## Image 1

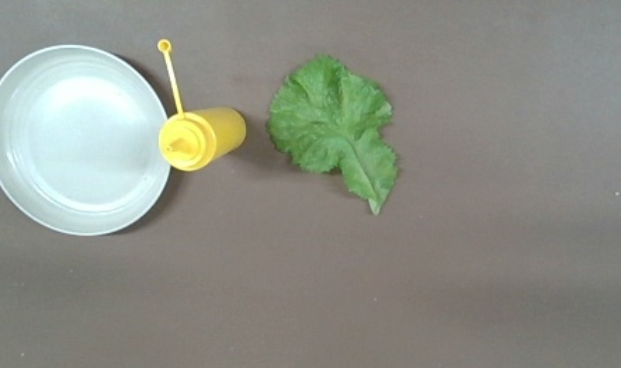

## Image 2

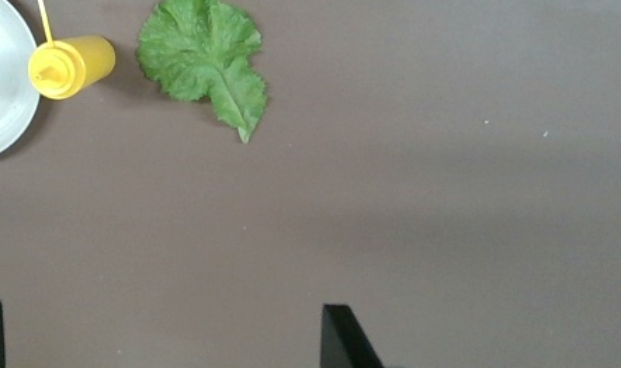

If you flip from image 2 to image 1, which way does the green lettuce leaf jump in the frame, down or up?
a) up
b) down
b) down
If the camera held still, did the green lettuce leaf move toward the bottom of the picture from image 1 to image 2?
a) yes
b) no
b) no
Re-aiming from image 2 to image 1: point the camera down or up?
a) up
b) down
a) up
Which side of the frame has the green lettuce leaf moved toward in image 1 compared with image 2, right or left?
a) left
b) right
b) right
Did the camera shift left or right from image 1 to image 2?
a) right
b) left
a) right
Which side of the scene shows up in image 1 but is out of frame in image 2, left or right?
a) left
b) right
a) left
